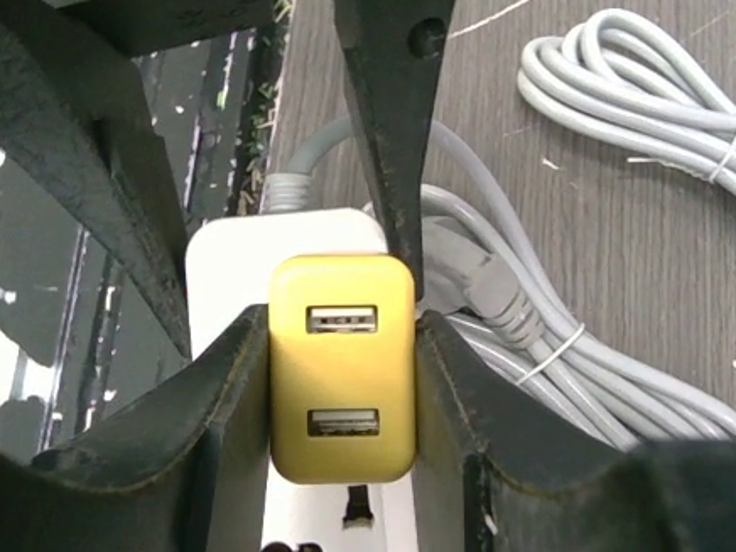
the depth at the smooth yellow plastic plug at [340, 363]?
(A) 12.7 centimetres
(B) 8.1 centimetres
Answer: A
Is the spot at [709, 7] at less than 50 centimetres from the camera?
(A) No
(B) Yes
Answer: B
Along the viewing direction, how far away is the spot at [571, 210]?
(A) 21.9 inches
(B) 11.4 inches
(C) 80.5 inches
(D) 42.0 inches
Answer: B
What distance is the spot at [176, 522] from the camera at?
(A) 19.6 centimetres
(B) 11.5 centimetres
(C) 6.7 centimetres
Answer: C
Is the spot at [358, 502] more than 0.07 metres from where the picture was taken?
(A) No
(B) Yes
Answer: B
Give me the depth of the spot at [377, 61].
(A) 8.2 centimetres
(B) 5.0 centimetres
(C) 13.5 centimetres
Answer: C
